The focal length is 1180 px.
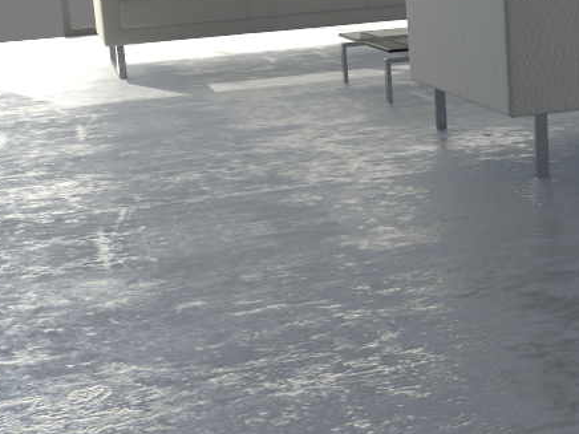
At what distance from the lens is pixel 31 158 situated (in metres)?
3.58

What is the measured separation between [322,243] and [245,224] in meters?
0.26

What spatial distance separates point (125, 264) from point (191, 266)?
143 millimetres

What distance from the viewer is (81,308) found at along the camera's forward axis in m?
2.12

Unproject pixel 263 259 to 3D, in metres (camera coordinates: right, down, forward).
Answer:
(-0.05, 0.08, 2.33)

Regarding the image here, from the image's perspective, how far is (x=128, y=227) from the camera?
105 inches

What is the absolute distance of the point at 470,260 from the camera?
86.7 inches

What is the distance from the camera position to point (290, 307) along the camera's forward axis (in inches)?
79.9

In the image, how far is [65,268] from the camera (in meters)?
2.38

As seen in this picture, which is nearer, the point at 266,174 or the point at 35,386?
the point at 35,386

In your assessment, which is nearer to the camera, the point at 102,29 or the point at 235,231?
the point at 235,231

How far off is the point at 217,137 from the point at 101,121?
2.17 ft

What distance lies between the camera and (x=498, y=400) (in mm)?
1582

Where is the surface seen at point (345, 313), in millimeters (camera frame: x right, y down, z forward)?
(95, 160, 1971)

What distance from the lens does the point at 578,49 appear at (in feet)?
8.99

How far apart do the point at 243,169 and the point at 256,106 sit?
108cm

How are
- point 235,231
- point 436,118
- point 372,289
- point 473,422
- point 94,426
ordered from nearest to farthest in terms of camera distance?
point 473,422 → point 94,426 → point 372,289 → point 235,231 → point 436,118

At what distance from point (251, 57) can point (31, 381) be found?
13.5 ft

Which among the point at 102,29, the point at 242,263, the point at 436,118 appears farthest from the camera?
the point at 102,29

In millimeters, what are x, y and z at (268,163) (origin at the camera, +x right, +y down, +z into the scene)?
(-55, -146, 3225)

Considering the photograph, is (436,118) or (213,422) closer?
(213,422)

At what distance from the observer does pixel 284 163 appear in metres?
3.21

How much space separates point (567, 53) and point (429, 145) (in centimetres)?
65
